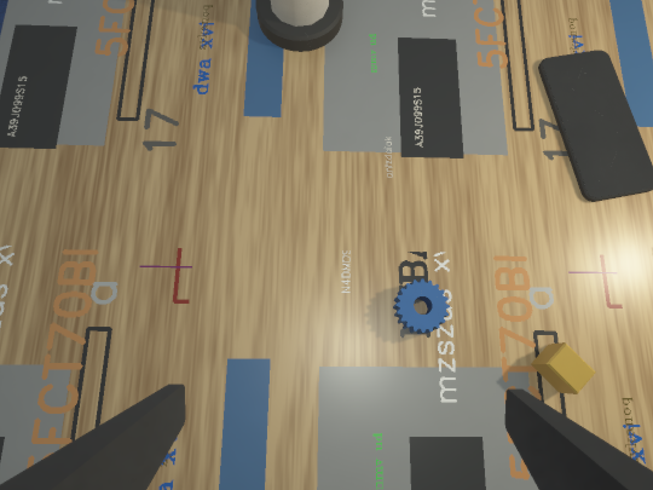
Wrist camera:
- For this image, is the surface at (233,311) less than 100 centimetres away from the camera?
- Yes.
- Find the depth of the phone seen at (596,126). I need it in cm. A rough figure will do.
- ~46 centimetres.
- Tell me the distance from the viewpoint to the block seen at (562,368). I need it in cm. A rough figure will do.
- ~38 centimetres.
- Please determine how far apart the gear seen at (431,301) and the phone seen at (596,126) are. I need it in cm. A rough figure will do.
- ~25 centimetres.
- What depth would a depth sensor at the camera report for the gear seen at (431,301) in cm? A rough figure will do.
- ~41 centimetres.
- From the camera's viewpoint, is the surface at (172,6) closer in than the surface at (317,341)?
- No.
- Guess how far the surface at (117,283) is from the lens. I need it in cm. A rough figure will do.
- ~43 centimetres.
